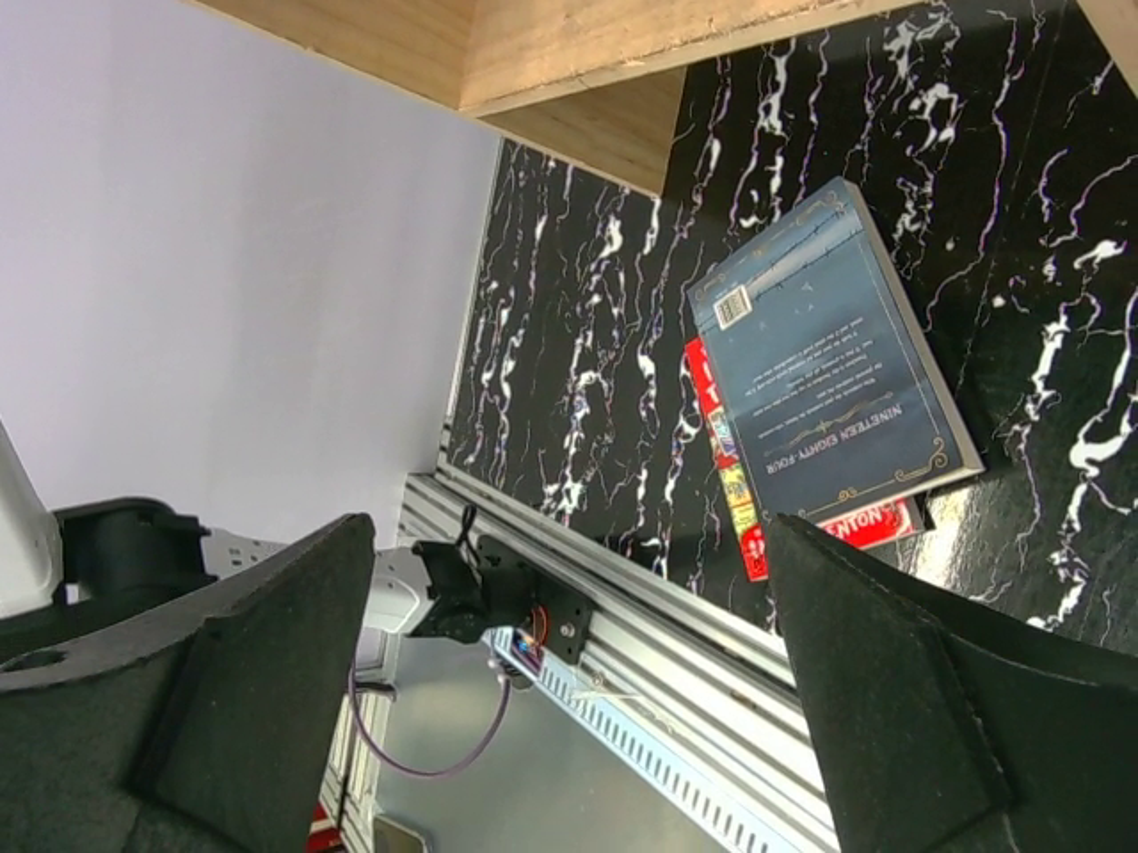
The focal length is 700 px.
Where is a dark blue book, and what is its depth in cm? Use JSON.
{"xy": [843, 416], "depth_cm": 44.5}
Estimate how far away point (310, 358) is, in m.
0.844
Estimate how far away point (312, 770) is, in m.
0.114
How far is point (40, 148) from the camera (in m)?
0.642
